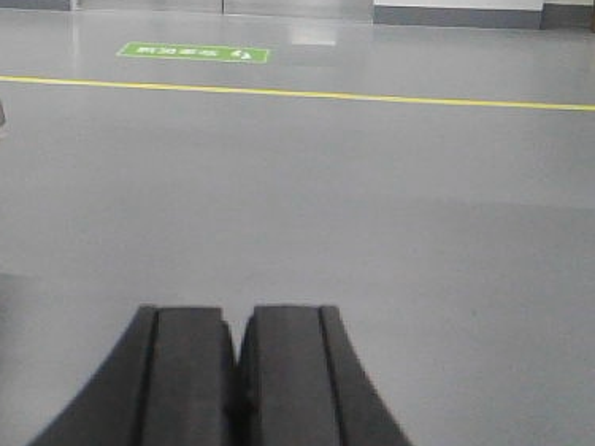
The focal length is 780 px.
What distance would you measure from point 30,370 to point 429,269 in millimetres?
978

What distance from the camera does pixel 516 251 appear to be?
2.13 metres

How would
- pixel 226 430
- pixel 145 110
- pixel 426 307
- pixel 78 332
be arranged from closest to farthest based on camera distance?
pixel 226 430
pixel 78 332
pixel 426 307
pixel 145 110

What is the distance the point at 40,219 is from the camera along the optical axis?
6.998 ft

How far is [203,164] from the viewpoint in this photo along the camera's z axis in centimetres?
252.9

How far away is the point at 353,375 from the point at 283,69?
3538mm

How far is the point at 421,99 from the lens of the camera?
3.25m

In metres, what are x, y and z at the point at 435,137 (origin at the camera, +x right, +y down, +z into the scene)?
(0.493, -0.309, 2.865)

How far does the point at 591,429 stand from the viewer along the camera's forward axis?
154.1 centimetres

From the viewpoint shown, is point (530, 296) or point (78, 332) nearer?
point (78, 332)

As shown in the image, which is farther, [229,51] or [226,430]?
[229,51]

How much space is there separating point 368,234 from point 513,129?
1.08 m

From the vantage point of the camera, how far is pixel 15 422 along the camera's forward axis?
1.44m

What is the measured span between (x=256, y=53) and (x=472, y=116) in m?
1.22

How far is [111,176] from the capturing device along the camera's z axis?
7.918ft

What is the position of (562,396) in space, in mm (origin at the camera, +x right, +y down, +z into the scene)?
(500, 324, 1615)

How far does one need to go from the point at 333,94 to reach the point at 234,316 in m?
1.72

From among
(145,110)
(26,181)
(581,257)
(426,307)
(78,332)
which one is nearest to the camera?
(78,332)

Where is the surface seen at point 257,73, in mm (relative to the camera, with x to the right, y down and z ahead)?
(-175, -671, 3501)

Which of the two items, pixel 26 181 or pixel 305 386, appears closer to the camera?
pixel 305 386

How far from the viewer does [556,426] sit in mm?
1543

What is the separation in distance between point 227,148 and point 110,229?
68.8cm

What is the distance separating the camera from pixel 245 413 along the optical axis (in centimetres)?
10.2
